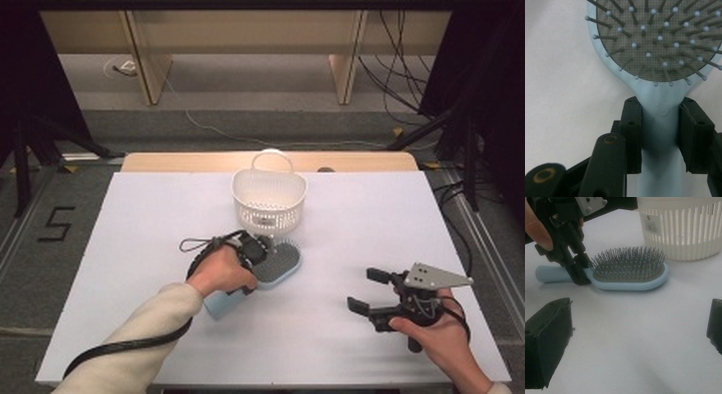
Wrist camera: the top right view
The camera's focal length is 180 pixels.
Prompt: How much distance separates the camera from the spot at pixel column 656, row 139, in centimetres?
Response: 8.8

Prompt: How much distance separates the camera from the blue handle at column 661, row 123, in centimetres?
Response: 8.6

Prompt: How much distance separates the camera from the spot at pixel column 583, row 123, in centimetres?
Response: 12.2

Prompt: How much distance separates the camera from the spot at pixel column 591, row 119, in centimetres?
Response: 12.1

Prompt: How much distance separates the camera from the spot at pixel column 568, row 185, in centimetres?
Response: 6.4

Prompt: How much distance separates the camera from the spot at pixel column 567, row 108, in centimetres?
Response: 12.2

